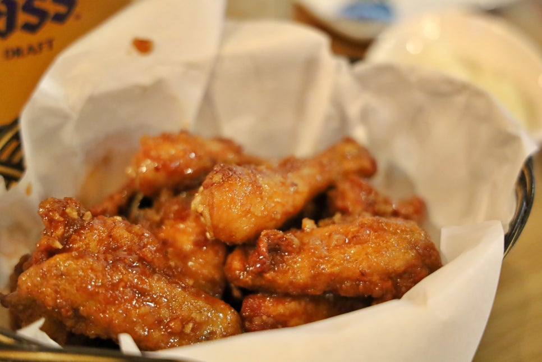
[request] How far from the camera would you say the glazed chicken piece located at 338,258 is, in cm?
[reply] 27.3 cm.
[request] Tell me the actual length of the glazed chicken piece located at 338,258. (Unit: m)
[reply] 0.085 m.
